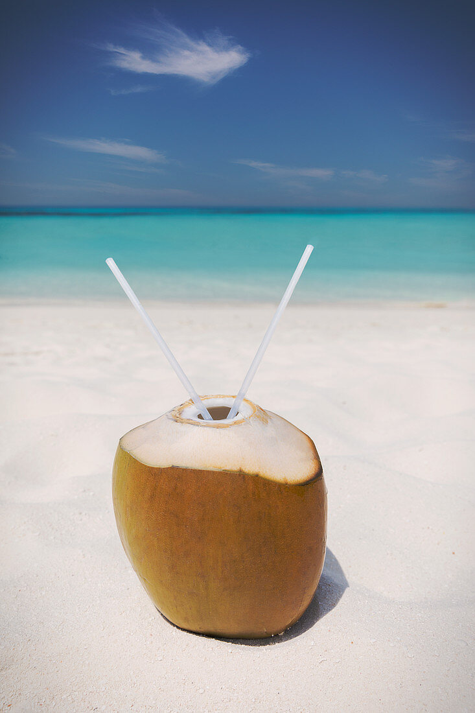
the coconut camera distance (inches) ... 19.8
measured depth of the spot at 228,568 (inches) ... 20.2
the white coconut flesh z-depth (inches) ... 20.3
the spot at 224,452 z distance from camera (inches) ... 20.1
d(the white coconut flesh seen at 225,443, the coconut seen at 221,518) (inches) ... 2.1
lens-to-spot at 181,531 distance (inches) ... 20.1
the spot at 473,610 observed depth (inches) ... 24.8
